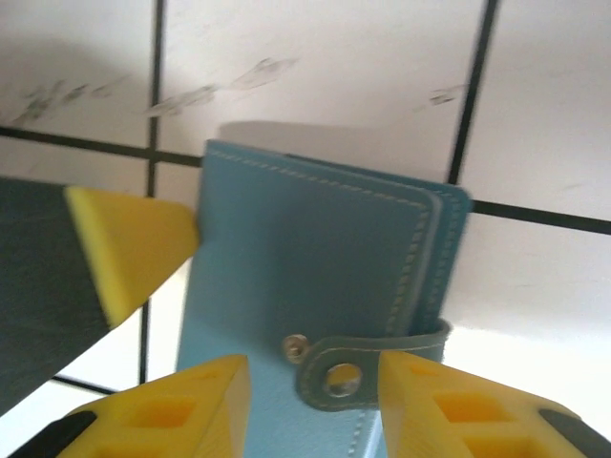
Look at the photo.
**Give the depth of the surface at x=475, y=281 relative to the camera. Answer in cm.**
The distance between the lens and the surface at x=475, y=281 is 11.9 cm.

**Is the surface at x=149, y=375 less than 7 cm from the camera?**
No.

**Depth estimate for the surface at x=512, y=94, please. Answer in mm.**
The surface at x=512, y=94 sits 107 mm from the camera.

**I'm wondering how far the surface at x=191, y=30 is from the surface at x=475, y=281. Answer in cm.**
The distance separating the surface at x=475, y=281 and the surface at x=191, y=30 is roughly 12.1 cm.

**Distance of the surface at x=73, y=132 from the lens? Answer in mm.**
The surface at x=73, y=132 is at a depth of 135 mm.

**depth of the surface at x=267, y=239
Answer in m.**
The distance from the camera to the surface at x=267, y=239 is 0.112 m.

